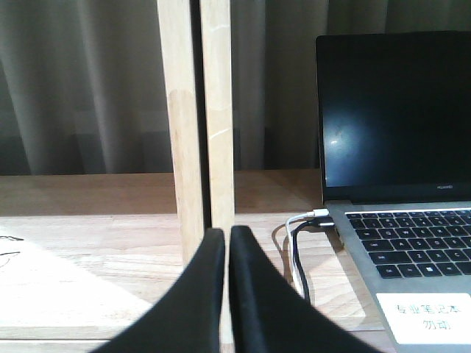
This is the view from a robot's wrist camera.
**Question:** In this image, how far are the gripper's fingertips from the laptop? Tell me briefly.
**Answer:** Something like 42.8 cm.

